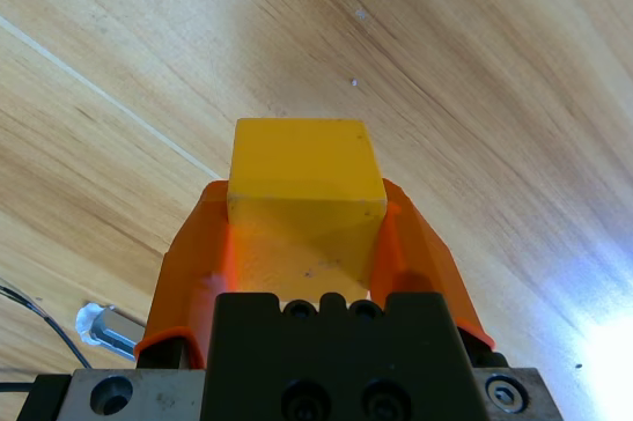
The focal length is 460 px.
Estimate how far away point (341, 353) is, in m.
0.071
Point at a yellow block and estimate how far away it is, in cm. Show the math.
Location: (306, 194)
Edge pixels: (228, 210), (384, 210)
Size in pixels = 384 − 228 = 156 px
True size ≈ 4.2 cm
Distance = focal length × true size ÷ size in pixels = 460 × 4.2 ÷ 156 = 12.4 cm
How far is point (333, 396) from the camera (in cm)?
6.5
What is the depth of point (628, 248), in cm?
25.9
